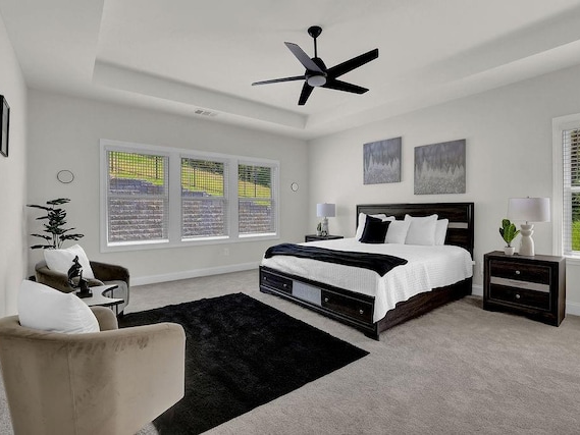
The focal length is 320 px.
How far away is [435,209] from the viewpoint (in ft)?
15.4

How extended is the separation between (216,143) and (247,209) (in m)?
1.35

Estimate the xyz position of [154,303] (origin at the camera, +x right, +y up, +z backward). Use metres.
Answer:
(-1.69, -1.07, -4.10)

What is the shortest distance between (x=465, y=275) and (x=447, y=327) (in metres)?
1.22

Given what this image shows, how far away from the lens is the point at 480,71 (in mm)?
3600

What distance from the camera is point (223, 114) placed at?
520 cm

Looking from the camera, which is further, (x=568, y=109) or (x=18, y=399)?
(x=568, y=109)

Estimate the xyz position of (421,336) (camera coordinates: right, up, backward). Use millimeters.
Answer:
(1216, -1100, -2940)

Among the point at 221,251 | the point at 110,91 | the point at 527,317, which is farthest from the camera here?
the point at 221,251

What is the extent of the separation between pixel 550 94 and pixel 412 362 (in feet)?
11.4

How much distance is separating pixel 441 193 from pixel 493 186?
69 cm

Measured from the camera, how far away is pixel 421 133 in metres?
4.94

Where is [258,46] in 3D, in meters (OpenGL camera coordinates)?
(-0.34, 1.88, -3.56)

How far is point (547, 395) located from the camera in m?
2.00

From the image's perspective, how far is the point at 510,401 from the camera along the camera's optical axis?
1.95m

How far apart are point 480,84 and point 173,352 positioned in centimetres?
444

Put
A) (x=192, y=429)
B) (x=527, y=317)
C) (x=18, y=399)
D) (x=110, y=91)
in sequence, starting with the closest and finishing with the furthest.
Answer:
1. (x=18, y=399)
2. (x=192, y=429)
3. (x=527, y=317)
4. (x=110, y=91)

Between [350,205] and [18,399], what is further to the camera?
[350,205]

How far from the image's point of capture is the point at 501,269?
355cm

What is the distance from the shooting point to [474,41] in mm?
3397

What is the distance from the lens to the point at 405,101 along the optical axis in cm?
460

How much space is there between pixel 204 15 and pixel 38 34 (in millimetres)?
1417

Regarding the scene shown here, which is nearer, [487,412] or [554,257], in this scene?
[487,412]
